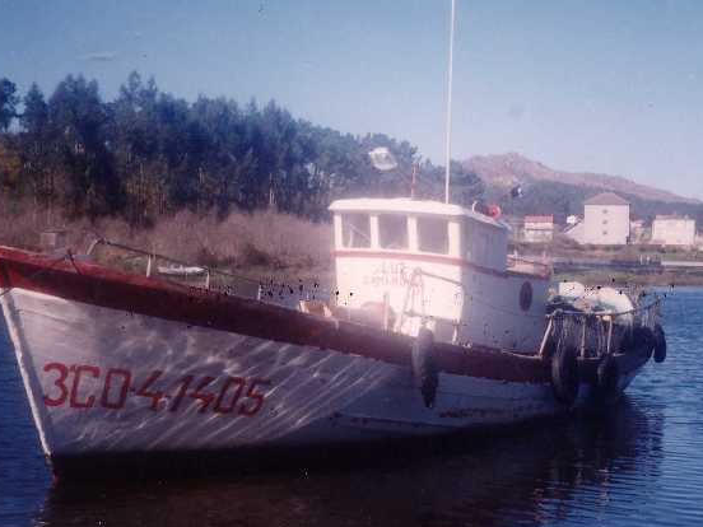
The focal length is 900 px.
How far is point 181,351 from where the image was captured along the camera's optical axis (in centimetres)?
1016

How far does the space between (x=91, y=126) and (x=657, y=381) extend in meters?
49.3

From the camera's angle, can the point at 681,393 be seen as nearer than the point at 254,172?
Yes

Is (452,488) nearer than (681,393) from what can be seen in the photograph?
Yes

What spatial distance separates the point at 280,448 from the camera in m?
11.6

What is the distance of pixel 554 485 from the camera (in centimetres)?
1267

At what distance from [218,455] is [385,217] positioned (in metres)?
4.73

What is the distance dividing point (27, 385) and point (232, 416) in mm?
2405

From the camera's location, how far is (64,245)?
393 inches

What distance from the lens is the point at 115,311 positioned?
9.80m

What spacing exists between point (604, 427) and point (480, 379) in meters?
4.83

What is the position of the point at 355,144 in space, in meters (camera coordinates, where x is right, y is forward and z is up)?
(0.29, 60.04, 7.94)

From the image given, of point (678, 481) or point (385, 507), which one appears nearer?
point (385, 507)

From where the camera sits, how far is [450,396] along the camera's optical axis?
1339 cm

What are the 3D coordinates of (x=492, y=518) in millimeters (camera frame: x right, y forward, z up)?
(1670, 10785, -3033)

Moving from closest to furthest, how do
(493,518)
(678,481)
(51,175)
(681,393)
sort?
(493,518) < (678,481) < (681,393) < (51,175)

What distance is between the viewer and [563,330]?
16957 mm

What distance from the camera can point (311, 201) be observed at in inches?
2429

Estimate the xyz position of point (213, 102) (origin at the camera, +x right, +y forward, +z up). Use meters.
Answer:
(-11.07, 71.82, 12.90)

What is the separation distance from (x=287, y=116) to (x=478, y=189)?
5116 centimetres

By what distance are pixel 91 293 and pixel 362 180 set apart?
42.5 meters

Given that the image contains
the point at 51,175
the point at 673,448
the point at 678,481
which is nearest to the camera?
the point at 678,481

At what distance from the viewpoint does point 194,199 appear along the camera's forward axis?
208 feet
